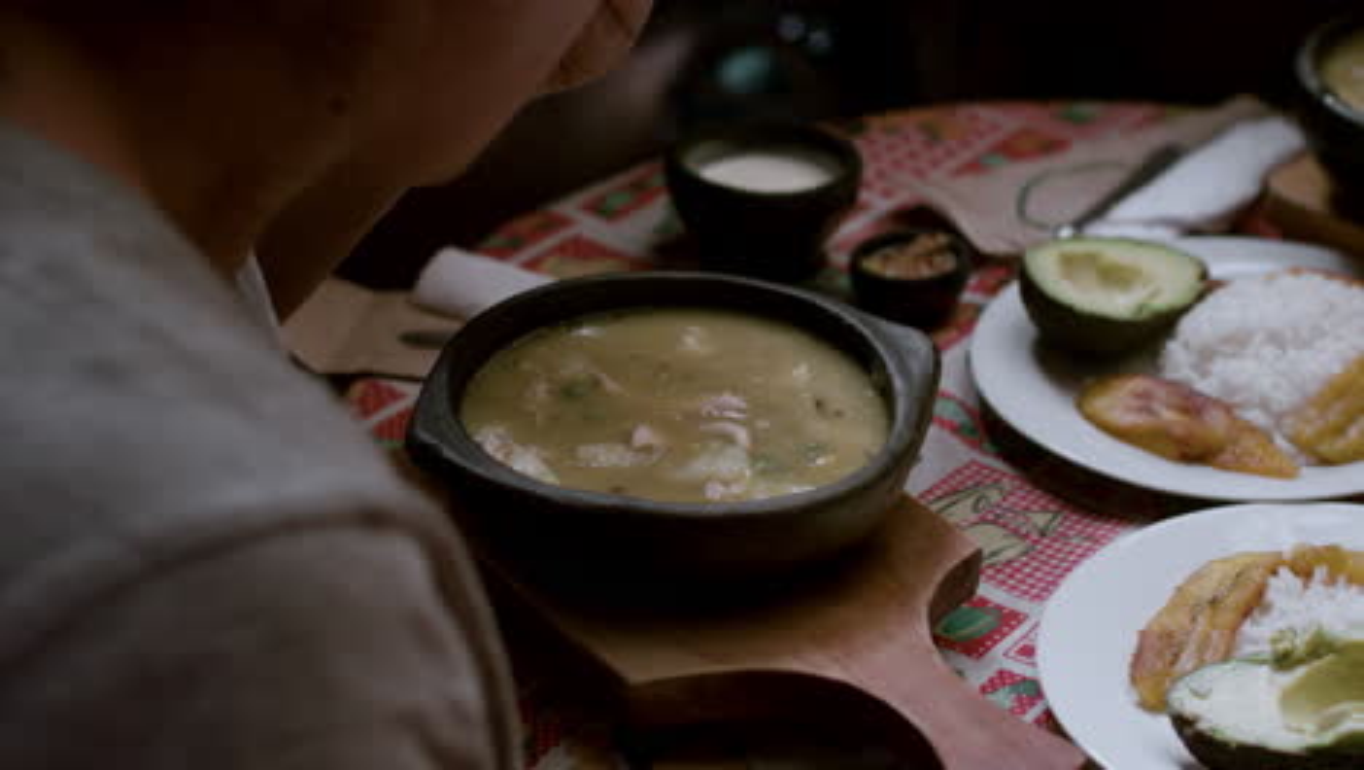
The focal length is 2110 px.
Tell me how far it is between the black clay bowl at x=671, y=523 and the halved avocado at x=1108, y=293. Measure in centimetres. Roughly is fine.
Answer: I'd say 34 cm.
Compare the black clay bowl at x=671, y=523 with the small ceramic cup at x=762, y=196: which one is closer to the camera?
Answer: The black clay bowl is closest.
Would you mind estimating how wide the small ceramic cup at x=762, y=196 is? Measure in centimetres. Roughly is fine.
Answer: About 10 cm across.
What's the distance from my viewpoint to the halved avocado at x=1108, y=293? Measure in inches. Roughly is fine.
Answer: Approximately 42 in.
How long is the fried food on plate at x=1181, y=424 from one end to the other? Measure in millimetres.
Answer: Around 105 mm, longest side.
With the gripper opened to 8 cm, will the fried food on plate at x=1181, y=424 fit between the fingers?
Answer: Yes.
